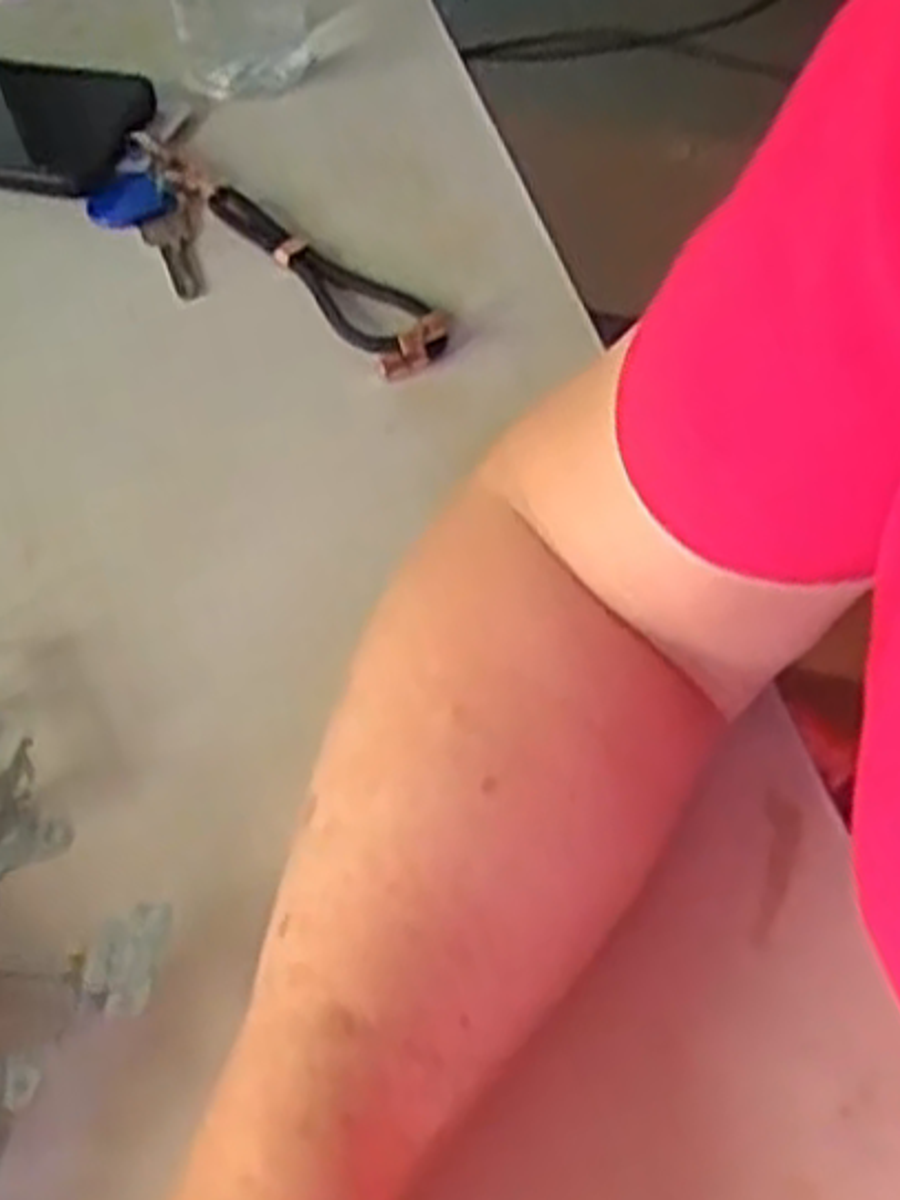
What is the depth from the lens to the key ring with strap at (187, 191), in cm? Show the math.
Opposite edges: (133, 133), (426, 369)
True size across the line of sight ≈ 15.1 cm
Size in pixels = √((426 - 133)² + (369 - 133)²) = 376 px
Focal length ≈ 1490 px
Distance = focal length × true size / size in pixels = 1490 × 15.1 / 376 = 59.8 cm
